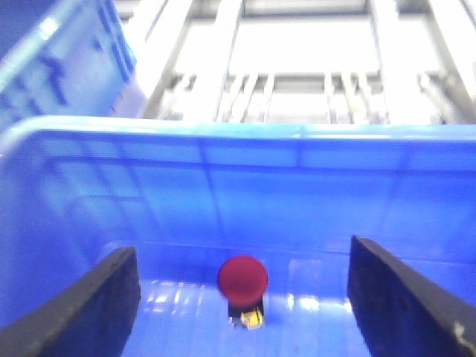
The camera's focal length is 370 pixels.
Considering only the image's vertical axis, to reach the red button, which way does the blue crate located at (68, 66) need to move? down
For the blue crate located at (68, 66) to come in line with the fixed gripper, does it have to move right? yes
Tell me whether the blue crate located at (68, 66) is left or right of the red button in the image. left
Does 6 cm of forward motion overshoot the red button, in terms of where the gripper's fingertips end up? no
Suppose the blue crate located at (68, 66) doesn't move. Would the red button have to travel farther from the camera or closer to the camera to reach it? farther
